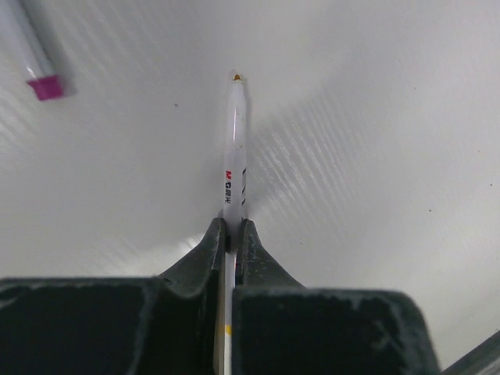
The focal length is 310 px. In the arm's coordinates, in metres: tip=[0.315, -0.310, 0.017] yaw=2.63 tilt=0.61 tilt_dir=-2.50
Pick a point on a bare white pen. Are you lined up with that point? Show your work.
Bare white pen: at (235, 148)
Spot straight below the gripper: (247, 222)
Gap right in the image ≈ -0.007 m
Gap up in the image ≈ 0.039 m
Image right, in the arm's axes = (cos(yaw), sin(yaw)) = (cos(2.63), sin(2.63)) = (-0.872, 0.490)
Image up, in the arm's axes = (-sin(yaw), cos(yaw)) = (-0.490, -0.872)
Move = gap right × image right + gap up × image up = -0.007 × (-0.872, 0.490) + 0.039 × (-0.490, -0.872) = (-0.013, -0.037) m
Goal = tip + move = (0.315, -0.310) + (-0.013, -0.037) = (0.302, -0.347) m
Length of the move = √((-0.013)² + (-0.037)²) = 0.039 m
Lined up (within 0.02 m)? 0.039 ≥ 0.02, so no
